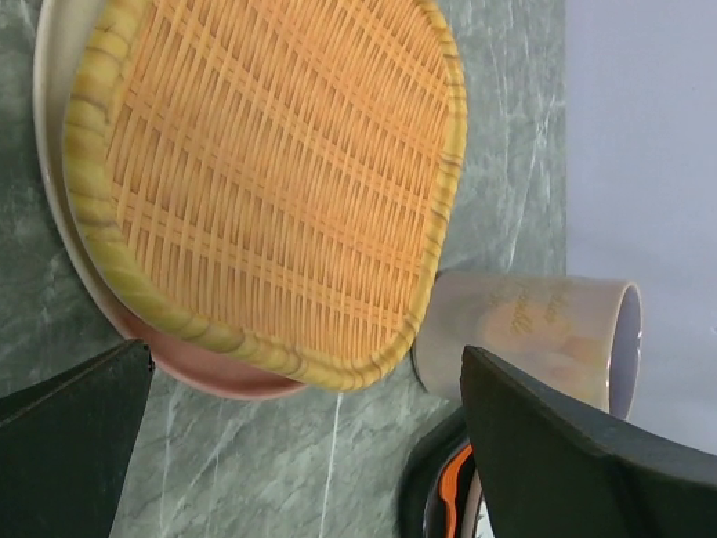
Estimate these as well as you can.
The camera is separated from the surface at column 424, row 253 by 29.0 centimetres.
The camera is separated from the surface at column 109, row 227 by 14.7 centimetres.
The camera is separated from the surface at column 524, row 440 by 10.1 centimetres.
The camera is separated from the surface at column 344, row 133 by 25.2 centimetres.
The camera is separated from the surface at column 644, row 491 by 6.4 centimetres.
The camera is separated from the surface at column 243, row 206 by 20.3 centimetres.
